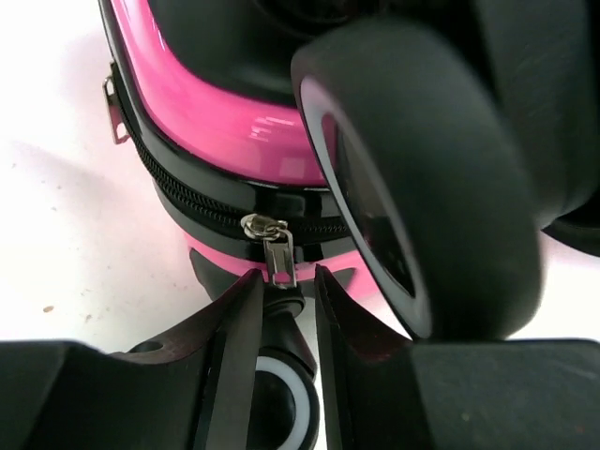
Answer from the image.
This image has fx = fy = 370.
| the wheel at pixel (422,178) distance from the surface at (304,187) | 0.059 m |
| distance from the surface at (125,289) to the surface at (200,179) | 0.141 m |
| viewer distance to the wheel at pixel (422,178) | 0.058 m |
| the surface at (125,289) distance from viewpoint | 0.224 m |
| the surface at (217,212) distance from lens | 0.126 m |
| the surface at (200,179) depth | 0.117 m |
